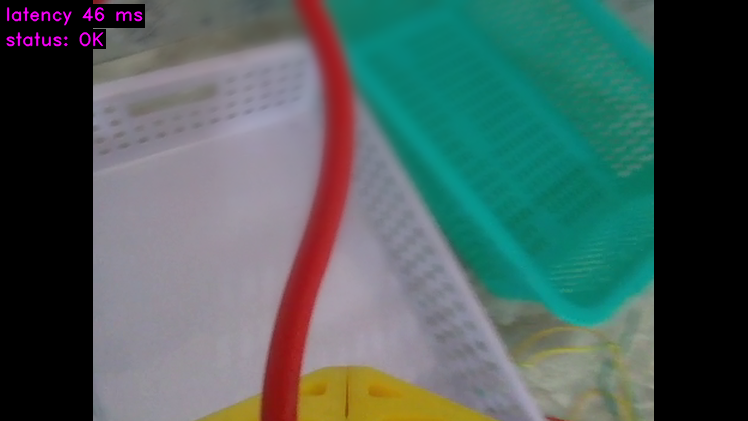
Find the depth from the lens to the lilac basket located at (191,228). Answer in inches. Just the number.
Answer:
14.3
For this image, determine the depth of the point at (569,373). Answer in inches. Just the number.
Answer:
15.9
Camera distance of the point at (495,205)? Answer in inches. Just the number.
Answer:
17.7
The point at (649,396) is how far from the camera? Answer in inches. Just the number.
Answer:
16.4
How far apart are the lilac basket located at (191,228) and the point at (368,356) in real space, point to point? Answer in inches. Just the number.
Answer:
6.7
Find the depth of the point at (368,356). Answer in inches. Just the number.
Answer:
14.2
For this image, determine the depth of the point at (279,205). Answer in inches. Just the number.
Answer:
15.4
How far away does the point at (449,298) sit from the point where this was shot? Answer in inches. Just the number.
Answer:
13.0
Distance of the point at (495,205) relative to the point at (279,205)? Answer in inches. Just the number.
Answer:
7.9
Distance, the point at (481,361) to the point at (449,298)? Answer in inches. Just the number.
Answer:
1.9
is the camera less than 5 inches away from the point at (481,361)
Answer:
no
